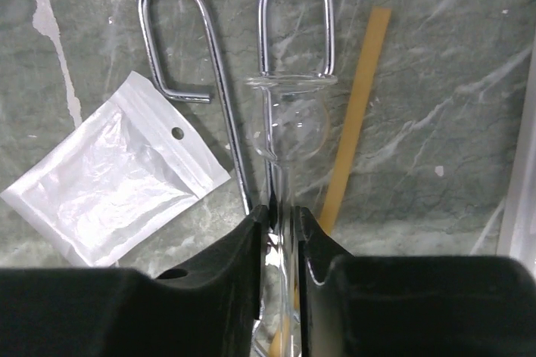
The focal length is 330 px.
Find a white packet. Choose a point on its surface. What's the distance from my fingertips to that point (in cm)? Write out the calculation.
Where the fingertips would meet: pixel (281, 215), depth: about 14.9 cm
White packet: pixel (119, 178), depth: about 15.2 cm
Forward = object depth - fingertip depth = 15.2 - 14.9 = 0.3 cm
Right of the fingertips: about -7.6 cm
Down from the fingertips: about -1.6 cm
Total distance = sqrt(forward^2 + right^2 + down^2) = sqrt(0.3^2 + (-7.6)^2 + (-1.6)^2) = 7.8 cm
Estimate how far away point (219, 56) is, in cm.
13.4
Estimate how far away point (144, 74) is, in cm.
13.9
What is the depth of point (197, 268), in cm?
7.9
